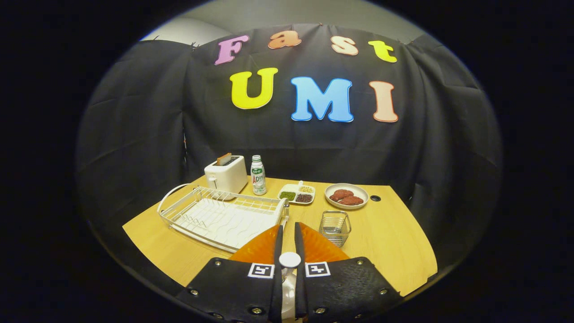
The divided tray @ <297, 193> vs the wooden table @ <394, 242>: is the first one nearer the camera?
no

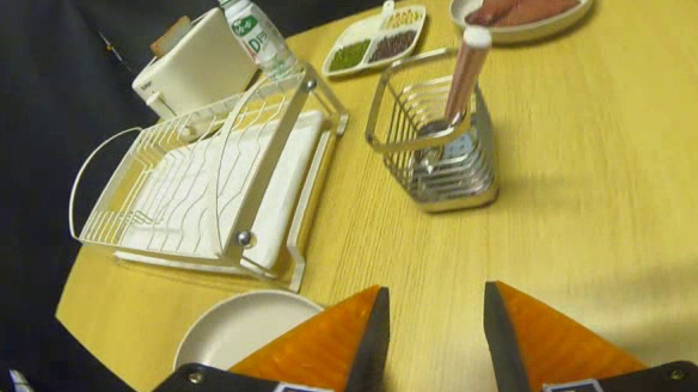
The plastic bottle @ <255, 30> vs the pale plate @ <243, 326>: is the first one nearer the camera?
no

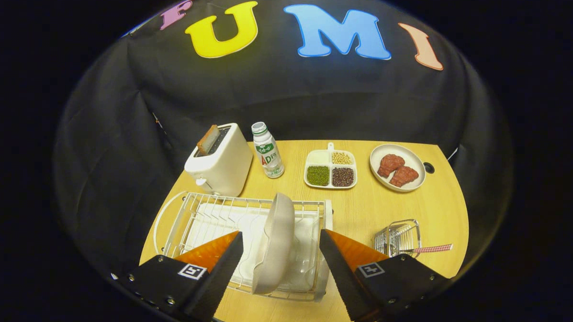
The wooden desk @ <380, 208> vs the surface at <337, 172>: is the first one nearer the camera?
yes

